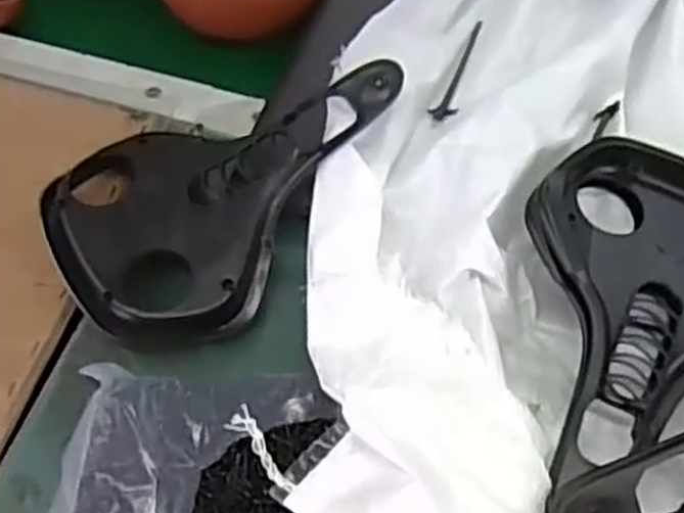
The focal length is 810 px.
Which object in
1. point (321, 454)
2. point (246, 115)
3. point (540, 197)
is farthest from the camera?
point (246, 115)

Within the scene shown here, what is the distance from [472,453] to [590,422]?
11.2 centimetres

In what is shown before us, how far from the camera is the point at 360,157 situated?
1.748 ft

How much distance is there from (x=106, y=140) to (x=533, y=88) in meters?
0.304

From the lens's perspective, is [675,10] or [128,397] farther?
[675,10]

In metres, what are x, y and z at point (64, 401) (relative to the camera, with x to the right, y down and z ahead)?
(-0.170, 0.089, 0.481)

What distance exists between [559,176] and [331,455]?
21.1 cm

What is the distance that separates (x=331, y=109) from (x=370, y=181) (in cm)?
7.1

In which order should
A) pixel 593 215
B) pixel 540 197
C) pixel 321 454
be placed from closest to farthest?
pixel 321 454
pixel 540 197
pixel 593 215

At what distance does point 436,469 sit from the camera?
0.396 meters

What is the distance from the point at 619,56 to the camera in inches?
22.93

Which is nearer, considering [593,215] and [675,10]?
[593,215]

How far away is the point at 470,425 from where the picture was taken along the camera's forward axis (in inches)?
16.37

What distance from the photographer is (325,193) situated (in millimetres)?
529

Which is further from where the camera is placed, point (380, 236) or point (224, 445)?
point (380, 236)

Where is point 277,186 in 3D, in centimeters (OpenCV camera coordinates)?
(-4.2, -4.3, 52.3)

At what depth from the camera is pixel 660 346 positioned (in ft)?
1.533

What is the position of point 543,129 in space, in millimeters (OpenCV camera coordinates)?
(129, -80, 543)

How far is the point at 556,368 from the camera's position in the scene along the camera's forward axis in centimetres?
49.4

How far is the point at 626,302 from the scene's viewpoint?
477mm

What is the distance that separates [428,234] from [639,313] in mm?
132

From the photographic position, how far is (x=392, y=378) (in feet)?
1.376
